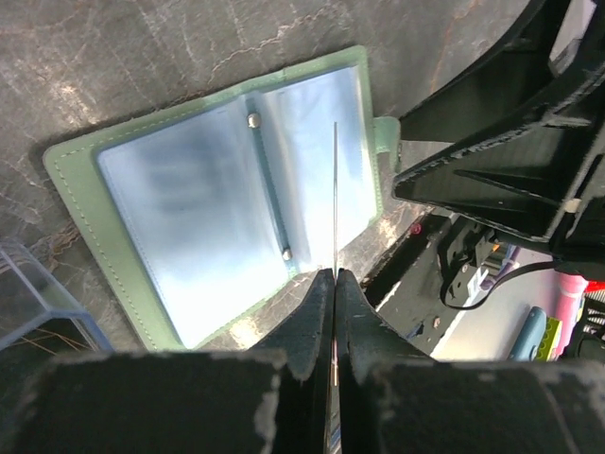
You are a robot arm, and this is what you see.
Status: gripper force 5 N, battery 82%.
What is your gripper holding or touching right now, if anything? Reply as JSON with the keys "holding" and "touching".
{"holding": null, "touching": null}
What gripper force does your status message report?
5 N
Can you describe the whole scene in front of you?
An open, pale green wallet-like holder with clear pockets lies on a grey, cracked-looking surface. A black object stands at the upper right, and a jumble of colourful items sits at the lower right. Part of a clear plastic container shows at the left, and dark gripper fingers reach in from the bottom.
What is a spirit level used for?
A spirit level is used to check whether a surface is perfectly horizontal or vertical.
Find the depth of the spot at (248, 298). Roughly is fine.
Approximately 203 millimetres.
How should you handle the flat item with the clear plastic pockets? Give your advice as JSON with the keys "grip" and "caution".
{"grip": "pinch it gently by its stitched edge", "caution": "avoid creasing or scratching the clear plastic"}
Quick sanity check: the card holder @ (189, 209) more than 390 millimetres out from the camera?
No
